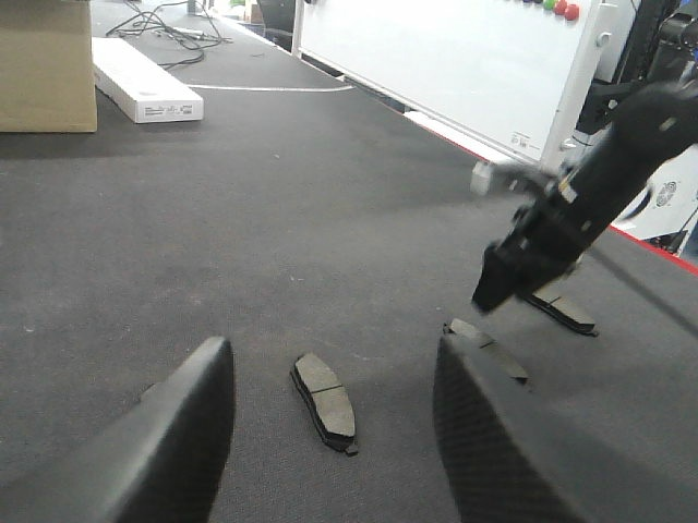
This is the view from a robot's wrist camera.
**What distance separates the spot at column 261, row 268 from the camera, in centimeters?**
Roughly 66.4 cm.

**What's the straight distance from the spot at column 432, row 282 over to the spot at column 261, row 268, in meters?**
Roughly 0.221 m.

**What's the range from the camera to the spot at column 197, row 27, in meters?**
I'd say 2.137 m.

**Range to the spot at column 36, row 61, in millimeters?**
I'd say 882 mm.

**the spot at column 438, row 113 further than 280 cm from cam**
No

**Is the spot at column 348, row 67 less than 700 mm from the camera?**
No

